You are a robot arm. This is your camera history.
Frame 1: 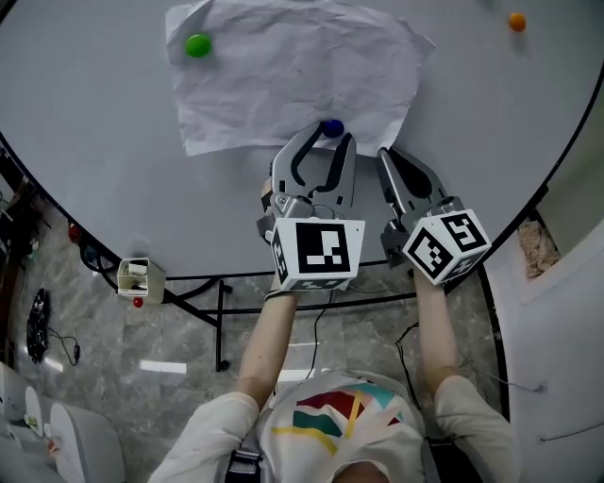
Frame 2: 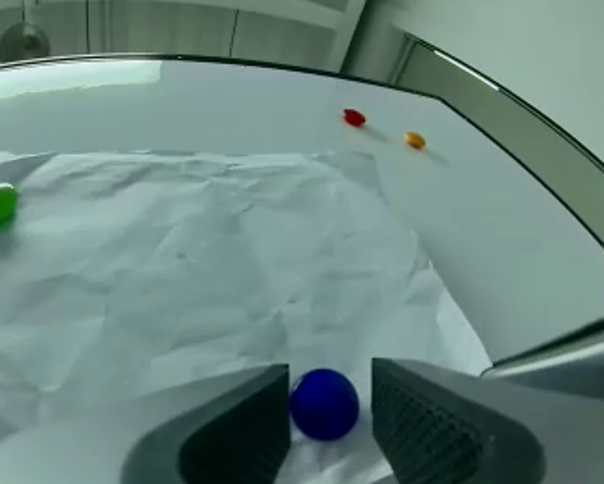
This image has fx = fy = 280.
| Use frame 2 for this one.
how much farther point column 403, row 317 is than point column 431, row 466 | 8.1 centimeters |
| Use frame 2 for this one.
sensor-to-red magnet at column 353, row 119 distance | 31.0 centimeters |
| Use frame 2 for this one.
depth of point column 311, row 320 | 13.8 centimeters |
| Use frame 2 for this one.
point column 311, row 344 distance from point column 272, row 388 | 3.4 centimeters |
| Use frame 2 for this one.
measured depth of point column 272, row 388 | 10.1 centimeters |
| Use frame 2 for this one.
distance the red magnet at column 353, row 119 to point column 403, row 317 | 24.5 centimeters |
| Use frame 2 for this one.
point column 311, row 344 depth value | 13.0 centimeters |
